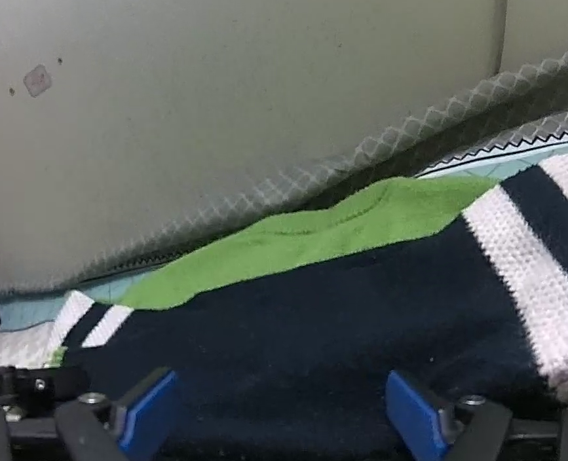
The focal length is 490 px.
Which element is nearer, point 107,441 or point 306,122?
point 107,441

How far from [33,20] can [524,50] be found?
1.332 feet

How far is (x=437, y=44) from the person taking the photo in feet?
1.021

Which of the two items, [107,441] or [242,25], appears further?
[242,25]

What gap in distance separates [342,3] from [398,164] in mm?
125

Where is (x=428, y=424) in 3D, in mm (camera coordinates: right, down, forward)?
(32, 42, 96)

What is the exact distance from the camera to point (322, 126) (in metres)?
0.364

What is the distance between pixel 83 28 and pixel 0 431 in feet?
1.231

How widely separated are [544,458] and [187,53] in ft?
1.174

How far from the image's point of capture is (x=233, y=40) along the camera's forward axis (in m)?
0.344

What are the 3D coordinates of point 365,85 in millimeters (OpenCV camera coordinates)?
(59, -107, 340)

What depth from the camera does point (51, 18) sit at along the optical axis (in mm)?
361

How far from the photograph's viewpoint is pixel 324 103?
35.4cm

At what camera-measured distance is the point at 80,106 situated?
1.319ft

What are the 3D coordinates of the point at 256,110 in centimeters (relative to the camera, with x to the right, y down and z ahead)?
(-2.2, -9.4, 36.9)

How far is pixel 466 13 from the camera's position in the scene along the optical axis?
29.5cm

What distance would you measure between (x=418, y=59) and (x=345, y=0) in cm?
6.7

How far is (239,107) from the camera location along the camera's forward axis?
371mm

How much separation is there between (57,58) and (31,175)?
0.453 ft

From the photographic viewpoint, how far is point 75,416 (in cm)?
8.5
